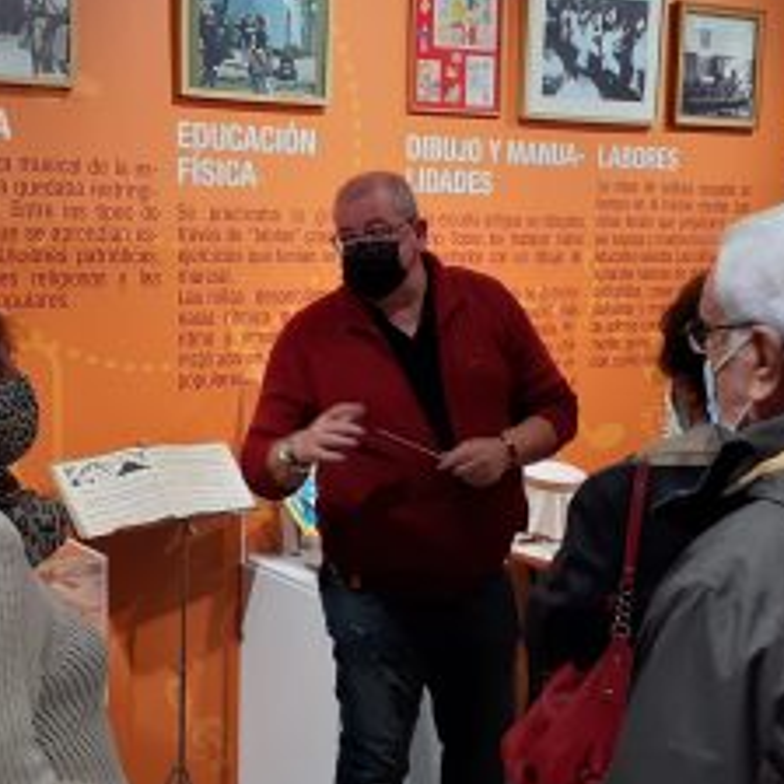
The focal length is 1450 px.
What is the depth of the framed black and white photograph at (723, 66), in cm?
436.3
